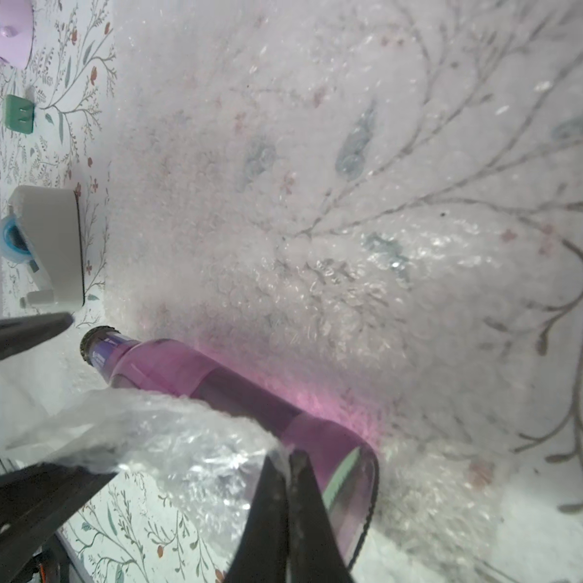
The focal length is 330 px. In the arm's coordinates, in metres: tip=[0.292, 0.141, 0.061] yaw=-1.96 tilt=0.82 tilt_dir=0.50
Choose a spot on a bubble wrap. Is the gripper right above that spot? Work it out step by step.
Bubble wrap: at (280, 202)
Where the gripper would land: (370, 419)
Gap right in the image ≈ -0.047 m
Gap up in the image ≈ 0.091 m
Image right, in the arm's axes = (cos(yaw), sin(yaw)) = (cos(-1.96), sin(-1.96)) = (-0.379, -0.925)
Image up, in the arm's axes = (-sin(yaw), cos(yaw)) = (0.925, -0.379)
Move = gap right · image right + gap up · image up = -0.047 · (-0.379, -0.925) + 0.091 · (0.925, -0.379) = (0.102, 0.009) m
New position = tip + move = (0.292, 0.141) + (0.102, 0.009) = (0.394, 0.150) m
Distance to move = √(0.102² + 0.009²) = 0.102 m
Lined up (within 0.02 m)? 0.102 ≥ 0.02, so no
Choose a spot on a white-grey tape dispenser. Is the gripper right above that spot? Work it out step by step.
White-grey tape dispenser: at (52, 242)
Where the gripper would land: (370, 419)
Gap right in the image ≈ -0.321 m
Gap up in the image ≈ 0.093 m
Image right, in the arm's axes = (cos(yaw), sin(yaw)) = (cos(-1.96), sin(-1.96)) = (-0.379, -0.925)
Image up, in the arm's axes = (-sin(yaw), cos(yaw)) = (0.925, -0.379)
Move = gap right · image right + gap up · image up = -0.321 · (-0.379, -0.925) + 0.093 · (0.925, -0.379) = (0.208, 0.262) m
New position = tip + move = (0.292, 0.141) + (0.208, 0.262) = (0.500, 0.403) m
Distance to move = √(0.208² + 0.262²) = 0.335 m
Lined up (within 0.02 m)? 0.335 ≥ 0.02, so no
